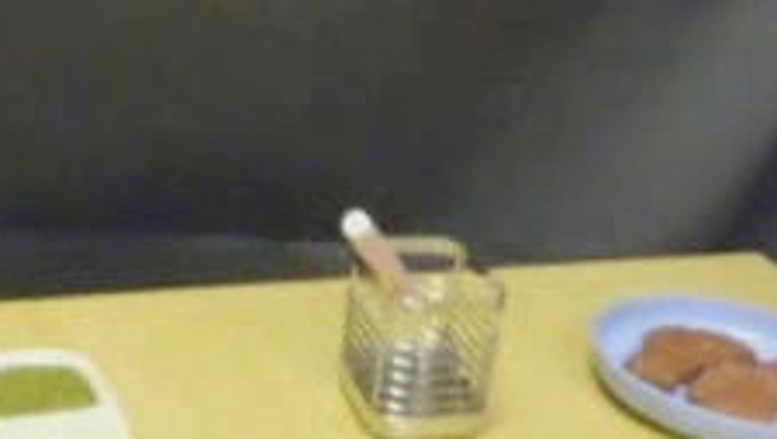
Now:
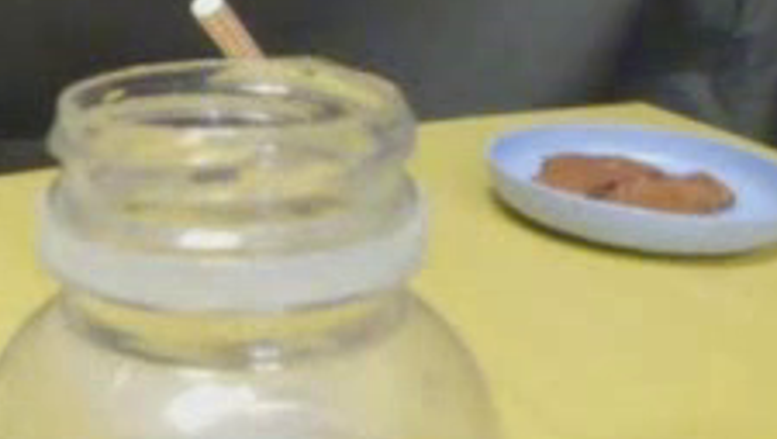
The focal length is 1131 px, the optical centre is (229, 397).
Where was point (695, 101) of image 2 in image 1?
out of view
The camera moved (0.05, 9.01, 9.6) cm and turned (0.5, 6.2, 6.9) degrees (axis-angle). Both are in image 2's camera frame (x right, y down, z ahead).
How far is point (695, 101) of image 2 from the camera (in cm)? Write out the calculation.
In image 1: out of view, so can't triangulate
Estimated depth ~ 99.7 cm
